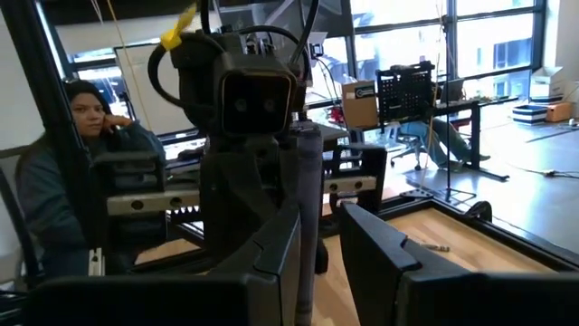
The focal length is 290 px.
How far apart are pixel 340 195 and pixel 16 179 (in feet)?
4.867

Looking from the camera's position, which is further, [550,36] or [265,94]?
[550,36]

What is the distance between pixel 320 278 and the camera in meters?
0.539

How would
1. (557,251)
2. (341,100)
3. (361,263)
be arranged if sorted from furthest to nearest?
(341,100)
(557,251)
(361,263)

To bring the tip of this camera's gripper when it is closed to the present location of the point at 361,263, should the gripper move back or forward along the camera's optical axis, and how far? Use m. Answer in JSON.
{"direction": "back", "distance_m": 0.028}

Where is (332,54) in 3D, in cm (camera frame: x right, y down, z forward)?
(46.2, -133.2, 360.3)

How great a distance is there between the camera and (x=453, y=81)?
2.758 m

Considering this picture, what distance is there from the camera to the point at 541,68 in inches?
176.60

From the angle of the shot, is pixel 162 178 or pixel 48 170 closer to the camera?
pixel 162 178

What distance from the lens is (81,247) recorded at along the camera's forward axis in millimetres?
1184

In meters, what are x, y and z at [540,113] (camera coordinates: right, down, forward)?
(3.594, -0.723, 4.243)

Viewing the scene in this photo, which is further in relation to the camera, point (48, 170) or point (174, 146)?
point (174, 146)

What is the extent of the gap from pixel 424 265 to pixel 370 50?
401.7cm

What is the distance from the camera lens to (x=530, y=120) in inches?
170.99

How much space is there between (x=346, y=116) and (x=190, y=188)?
2.405 meters

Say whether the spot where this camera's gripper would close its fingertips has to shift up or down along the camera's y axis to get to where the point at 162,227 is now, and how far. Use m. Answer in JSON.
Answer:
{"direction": "down", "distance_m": 0.021}

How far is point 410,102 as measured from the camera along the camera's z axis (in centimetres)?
239.5

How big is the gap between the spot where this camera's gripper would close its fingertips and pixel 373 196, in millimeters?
119

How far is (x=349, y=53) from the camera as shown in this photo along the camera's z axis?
363.8 cm

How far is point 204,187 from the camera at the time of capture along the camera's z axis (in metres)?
0.160

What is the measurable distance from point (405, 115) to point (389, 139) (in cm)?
135.1

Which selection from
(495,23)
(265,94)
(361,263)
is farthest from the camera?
(495,23)

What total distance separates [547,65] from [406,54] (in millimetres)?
2524

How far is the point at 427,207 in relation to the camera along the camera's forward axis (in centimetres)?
73.2

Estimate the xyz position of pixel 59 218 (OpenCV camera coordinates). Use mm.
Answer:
(-917, 216, 1126)

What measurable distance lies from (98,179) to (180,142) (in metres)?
2.739

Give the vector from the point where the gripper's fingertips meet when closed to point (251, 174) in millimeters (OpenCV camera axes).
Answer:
(-35, -12, 54)
